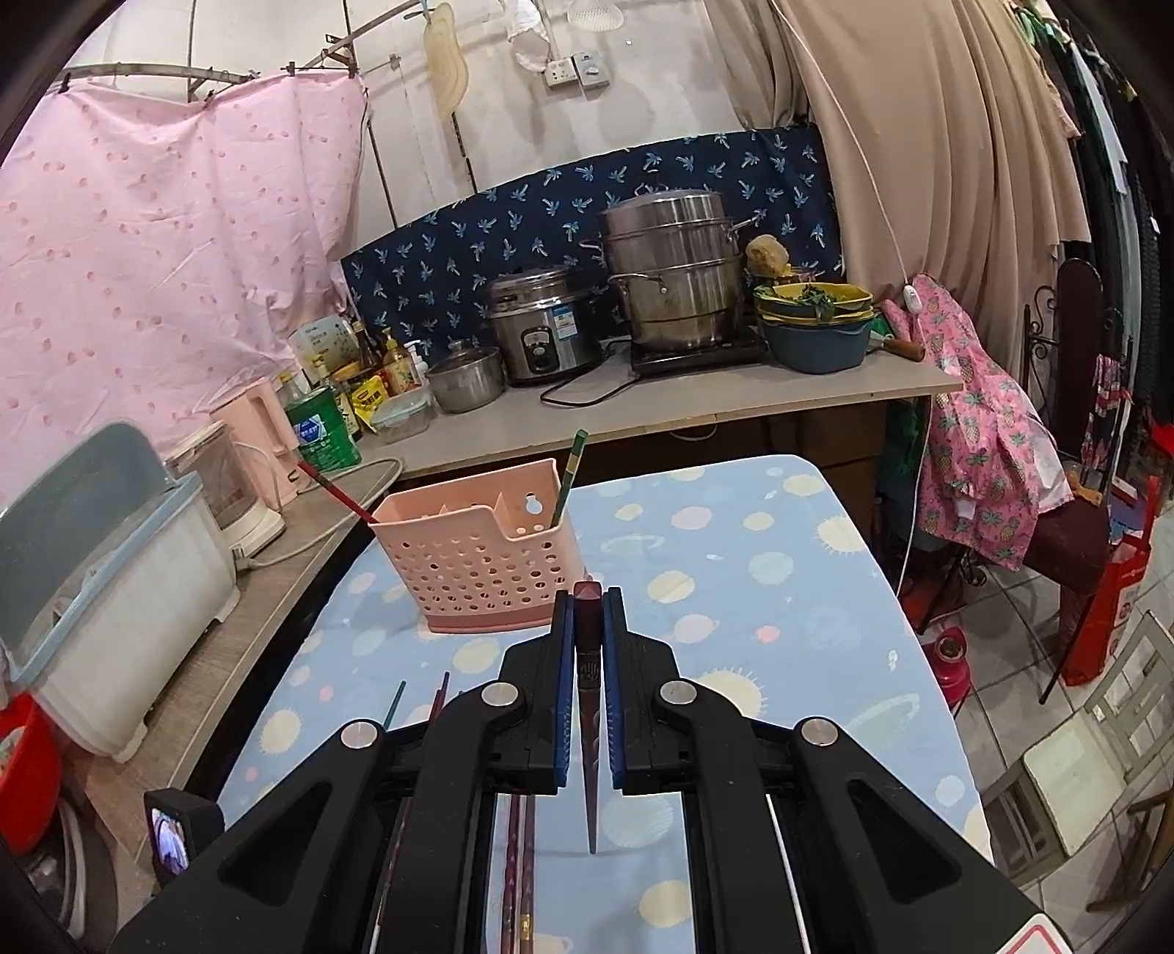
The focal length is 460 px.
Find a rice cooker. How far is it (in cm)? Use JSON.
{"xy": [540, 306], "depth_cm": 92.8}
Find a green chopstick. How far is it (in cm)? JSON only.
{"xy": [580, 439], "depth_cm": 31.9}
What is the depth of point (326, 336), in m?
1.108
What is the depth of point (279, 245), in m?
0.861
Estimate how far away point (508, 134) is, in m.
1.004
